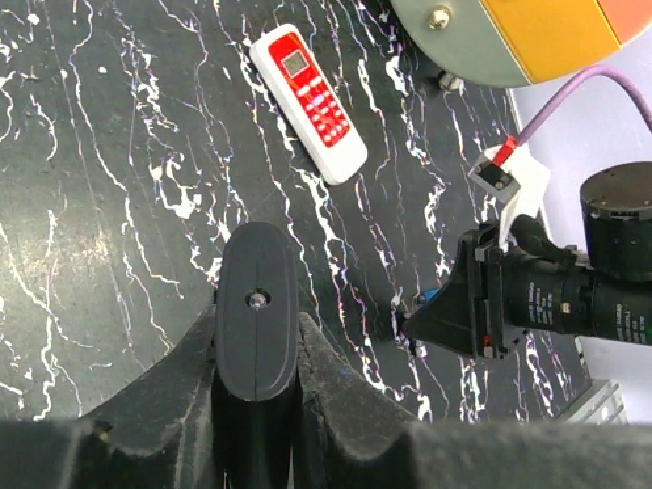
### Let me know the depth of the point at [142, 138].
around 36.5cm

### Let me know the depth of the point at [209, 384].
around 9.3cm

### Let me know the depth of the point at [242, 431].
around 9.4cm

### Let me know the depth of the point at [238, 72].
around 43.7cm

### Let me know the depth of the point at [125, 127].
around 35.8cm

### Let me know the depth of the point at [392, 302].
around 51.8cm

